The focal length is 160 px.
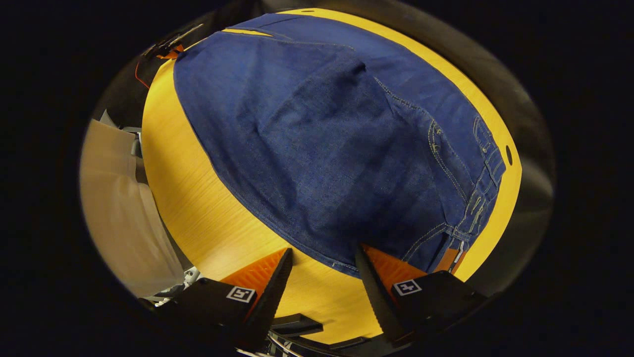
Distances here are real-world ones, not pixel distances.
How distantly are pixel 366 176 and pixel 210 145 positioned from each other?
6.00 inches

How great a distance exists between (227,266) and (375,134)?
21.1 centimetres

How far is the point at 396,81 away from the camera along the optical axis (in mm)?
135

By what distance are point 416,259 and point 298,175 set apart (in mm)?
146

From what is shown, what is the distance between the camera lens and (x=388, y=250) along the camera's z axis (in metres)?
0.122

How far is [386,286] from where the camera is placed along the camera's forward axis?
67 mm

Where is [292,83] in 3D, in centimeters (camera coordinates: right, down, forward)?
(-2.4, -10.9, 12.6)

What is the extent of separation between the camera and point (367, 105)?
130 mm

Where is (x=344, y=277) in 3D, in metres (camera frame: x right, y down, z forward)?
(0.026, 0.104, 0.128)

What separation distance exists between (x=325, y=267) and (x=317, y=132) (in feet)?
0.450

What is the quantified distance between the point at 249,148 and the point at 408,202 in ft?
0.499

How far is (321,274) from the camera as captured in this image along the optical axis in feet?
0.422

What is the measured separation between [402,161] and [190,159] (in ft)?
0.702

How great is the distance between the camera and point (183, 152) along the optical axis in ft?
0.433

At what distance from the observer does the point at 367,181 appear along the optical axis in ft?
0.420

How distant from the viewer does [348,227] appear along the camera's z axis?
0.413ft

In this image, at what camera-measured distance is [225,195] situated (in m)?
0.132

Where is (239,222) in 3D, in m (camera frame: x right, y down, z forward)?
(-0.071, 0.041, 0.131)
